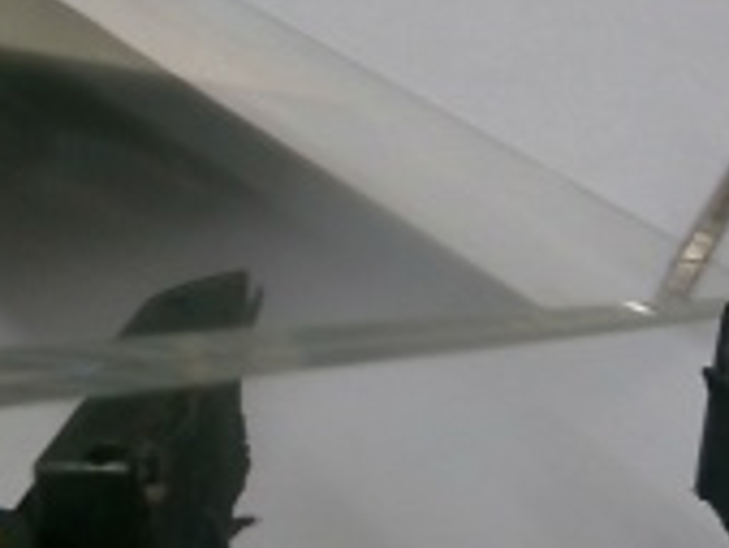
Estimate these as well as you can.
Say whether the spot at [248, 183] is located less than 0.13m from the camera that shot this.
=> No.
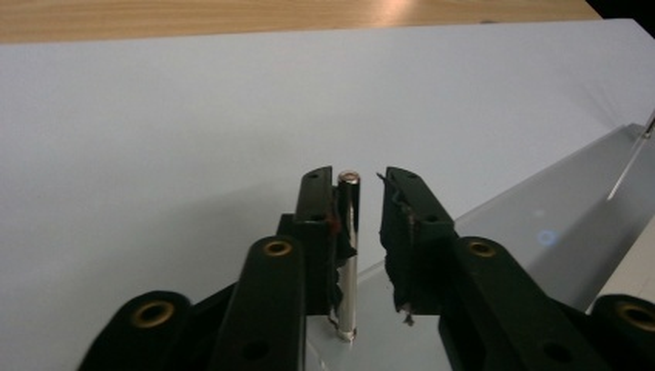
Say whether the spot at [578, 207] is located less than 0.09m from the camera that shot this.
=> No.
